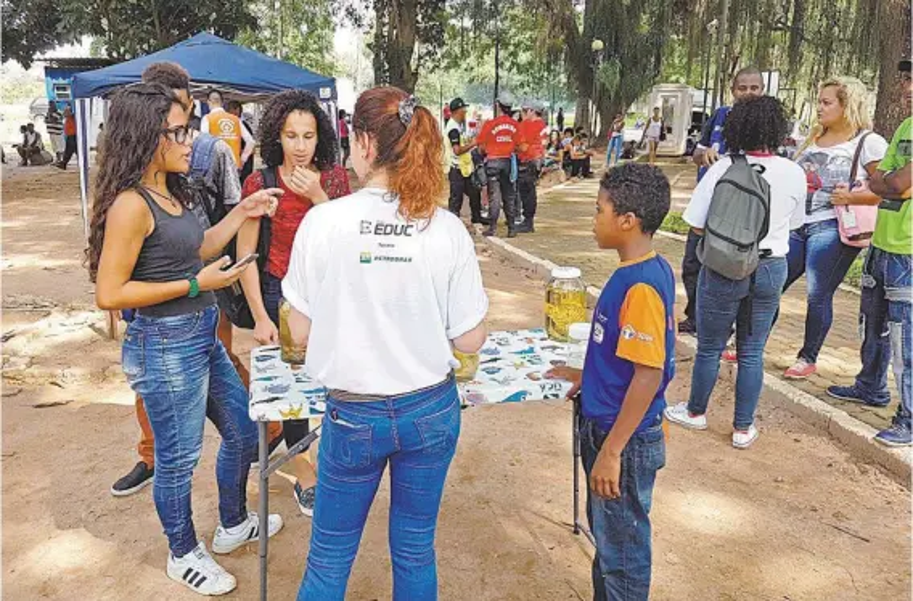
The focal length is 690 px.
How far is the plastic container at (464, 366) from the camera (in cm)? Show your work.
Opposite edges: (458, 350), (458, 382)
True size across the line of sight: about 10.3 cm
Size in the image = 382 - 350 = 32 px
Distance from the camera = focal length * true size / size in the image = 690 * 10.3 / 32 = 222.1 cm
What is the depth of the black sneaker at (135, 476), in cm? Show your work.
Opposite edges: (115, 496), (150, 466)
True size across the line of sight: about 21.1 cm
Size in the image = sqrt((150 - 115)^2 + (496 - 466)^2) = 46 px
Distance from the camera = focal length * true size / size in the image = 690 * 21.1 / 46 = 316.5 cm
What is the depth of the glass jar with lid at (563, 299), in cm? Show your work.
Opposite edges: (563, 266), (563, 341)
True size across the line of sight: about 29.3 cm
Size in the image = 341 - 266 = 75 px
Distance from the camera = focal length * true size / size in the image = 690 * 29.3 / 75 = 269.6 cm
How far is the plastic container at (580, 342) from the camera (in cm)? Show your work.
Opposite edges: (580, 322), (577, 367)
True size across the line of sight: about 16.3 cm
Size in the image = sqrt((580 - 577)^2 + (367 - 322)^2) = 45 px
Distance from the camera = focal length * true size / size in the image = 690 * 16.3 / 45 = 249.9 cm
